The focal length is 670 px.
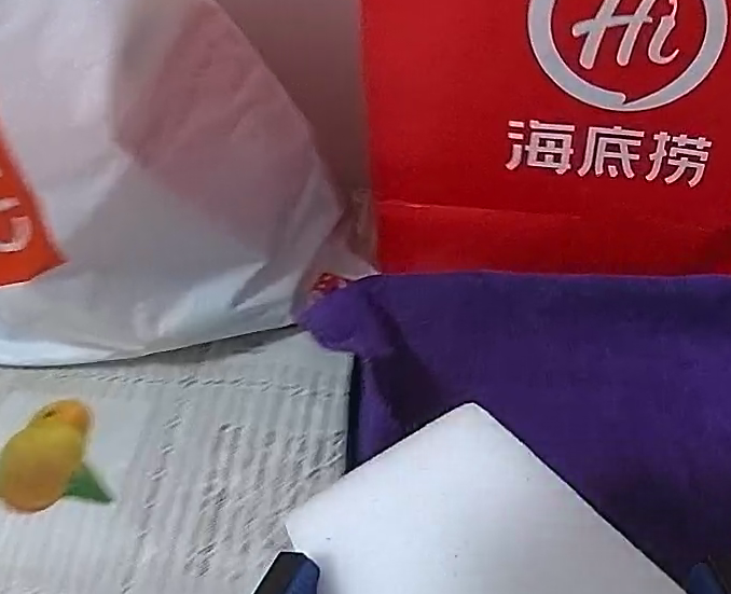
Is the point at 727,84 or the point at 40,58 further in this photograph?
the point at 727,84

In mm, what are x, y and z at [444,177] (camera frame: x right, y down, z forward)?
(37, -58, 319)

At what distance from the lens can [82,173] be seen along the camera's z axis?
0.228 meters

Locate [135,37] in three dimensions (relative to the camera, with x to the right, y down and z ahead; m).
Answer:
(-0.084, -0.092, 0.212)

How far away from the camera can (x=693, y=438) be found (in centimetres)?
26.7

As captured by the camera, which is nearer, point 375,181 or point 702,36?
point 702,36

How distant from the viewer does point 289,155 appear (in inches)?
12.19

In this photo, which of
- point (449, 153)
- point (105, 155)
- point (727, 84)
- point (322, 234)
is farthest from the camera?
point (322, 234)

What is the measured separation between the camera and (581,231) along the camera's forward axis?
1.049ft

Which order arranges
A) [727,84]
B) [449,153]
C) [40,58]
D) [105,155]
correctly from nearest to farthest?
[40,58] → [105,155] → [727,84] → [449,153]

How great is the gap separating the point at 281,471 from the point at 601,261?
0.190 meters

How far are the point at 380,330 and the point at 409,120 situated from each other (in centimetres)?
9.9

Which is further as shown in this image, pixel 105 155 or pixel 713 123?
pixel 713 123

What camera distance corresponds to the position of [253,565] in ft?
0.803

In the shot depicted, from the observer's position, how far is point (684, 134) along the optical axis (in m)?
0.276

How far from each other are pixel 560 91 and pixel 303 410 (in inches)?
7.26

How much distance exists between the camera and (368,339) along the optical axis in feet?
0.902

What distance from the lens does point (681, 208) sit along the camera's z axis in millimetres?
300

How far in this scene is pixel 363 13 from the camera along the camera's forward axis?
27.2 centimetres

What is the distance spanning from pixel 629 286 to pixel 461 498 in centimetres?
21.6

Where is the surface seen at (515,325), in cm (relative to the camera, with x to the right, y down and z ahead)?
(7.0, 1.3, 30.6)

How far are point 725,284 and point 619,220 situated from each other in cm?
6.3
